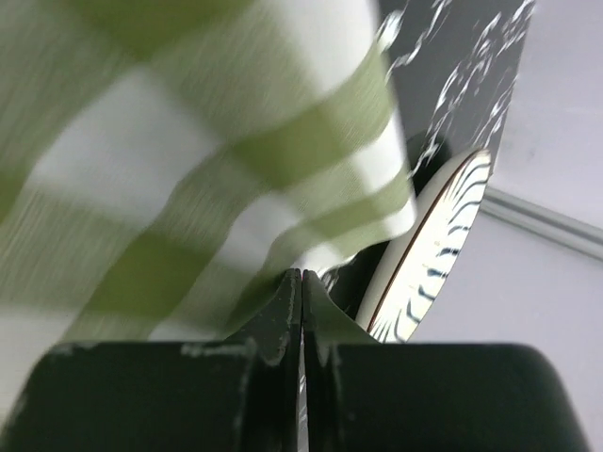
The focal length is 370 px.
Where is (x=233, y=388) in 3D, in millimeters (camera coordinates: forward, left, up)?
(32, 6, -14)

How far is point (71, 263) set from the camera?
72 mm

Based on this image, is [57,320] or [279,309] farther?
[279,309]

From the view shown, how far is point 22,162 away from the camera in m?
0.057

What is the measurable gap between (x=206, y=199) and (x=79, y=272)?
3.2 centimetres

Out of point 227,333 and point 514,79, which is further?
point 514,79

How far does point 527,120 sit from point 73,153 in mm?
418

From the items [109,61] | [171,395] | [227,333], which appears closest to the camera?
[171,395]

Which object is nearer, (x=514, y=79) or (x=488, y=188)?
(x=514, y=79)

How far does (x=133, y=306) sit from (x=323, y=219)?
0.225ft

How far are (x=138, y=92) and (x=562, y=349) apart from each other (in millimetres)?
503

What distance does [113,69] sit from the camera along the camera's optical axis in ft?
0.197

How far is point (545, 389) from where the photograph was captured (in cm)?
3.2

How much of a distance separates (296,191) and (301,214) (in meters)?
0.014

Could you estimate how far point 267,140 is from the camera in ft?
0.292

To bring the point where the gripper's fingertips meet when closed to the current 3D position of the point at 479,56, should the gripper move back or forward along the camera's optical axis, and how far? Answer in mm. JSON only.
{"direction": "forward", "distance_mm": 76}

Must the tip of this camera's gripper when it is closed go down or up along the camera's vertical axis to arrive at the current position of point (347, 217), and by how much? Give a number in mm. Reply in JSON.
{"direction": "up", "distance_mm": 24}

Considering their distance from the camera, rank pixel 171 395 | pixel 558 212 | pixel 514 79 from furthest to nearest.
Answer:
pixel 558 212, pixel 514 79, pixel 171 395

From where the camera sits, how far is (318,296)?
114 millimetres

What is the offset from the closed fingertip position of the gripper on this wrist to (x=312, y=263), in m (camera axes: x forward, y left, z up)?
(0.007, -0.005, 0.005)

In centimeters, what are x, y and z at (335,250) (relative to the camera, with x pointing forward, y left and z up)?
(15.9, -1.3, -0.9)

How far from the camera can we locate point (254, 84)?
0.074 m

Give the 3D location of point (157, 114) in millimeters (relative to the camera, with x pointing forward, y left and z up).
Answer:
(70, 28, 22)

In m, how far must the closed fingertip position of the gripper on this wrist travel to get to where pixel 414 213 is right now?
0.059

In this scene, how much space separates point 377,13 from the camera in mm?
120

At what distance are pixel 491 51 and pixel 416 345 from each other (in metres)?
0.265

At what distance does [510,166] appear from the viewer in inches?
17.50
